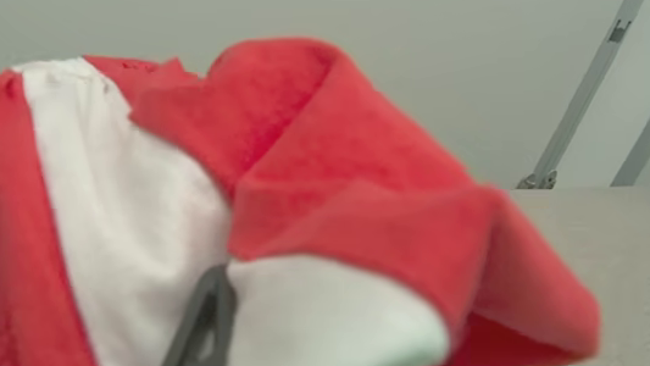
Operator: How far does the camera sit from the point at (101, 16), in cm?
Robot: 53
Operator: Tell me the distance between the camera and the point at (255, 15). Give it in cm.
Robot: 64
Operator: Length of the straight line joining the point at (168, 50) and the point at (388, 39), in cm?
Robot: 30
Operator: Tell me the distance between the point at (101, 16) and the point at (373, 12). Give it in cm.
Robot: 33
